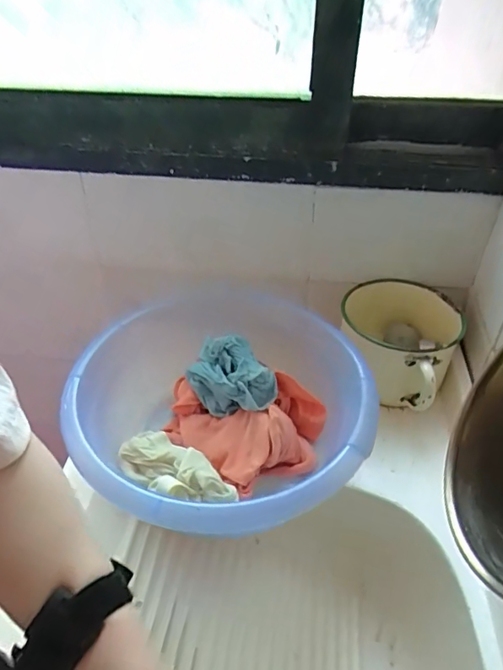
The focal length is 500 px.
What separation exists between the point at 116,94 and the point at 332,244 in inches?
12.85

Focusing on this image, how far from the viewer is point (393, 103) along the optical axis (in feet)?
1.95

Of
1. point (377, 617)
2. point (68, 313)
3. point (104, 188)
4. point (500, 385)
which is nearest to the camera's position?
point (500, 385)

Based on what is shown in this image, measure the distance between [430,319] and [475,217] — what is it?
0.14 m

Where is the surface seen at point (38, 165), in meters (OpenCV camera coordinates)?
(-0.269, -0.214, 0.636)

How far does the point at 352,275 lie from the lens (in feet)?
2.29

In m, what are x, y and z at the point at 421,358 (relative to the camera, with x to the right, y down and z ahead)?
(0.195, 0.027, 0.578)

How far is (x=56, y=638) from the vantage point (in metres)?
0.29

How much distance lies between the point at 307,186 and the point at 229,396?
0.27 metres

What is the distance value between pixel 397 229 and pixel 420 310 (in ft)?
0.37

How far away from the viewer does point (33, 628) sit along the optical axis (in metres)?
0.29

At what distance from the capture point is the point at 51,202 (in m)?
0.67

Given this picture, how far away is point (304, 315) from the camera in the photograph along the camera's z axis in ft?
1.97

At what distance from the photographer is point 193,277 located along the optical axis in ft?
2.29

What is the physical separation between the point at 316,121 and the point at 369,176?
3.49 inches

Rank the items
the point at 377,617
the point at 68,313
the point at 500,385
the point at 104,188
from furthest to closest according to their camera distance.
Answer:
1. the point at 68,313
2. the point at 104,188
3. the point at 377,617
4. the point at 500,385

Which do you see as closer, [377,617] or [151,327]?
[377,617]

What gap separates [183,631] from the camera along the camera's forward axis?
19.13 inches

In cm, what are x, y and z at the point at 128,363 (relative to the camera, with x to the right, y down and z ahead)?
(-16.9, 3.9, 69.1)

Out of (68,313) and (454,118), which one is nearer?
(454,118)

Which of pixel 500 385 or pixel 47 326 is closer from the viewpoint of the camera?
pixel 500 385

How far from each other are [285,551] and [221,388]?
20.8 cm

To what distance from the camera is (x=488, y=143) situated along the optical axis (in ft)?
1.94
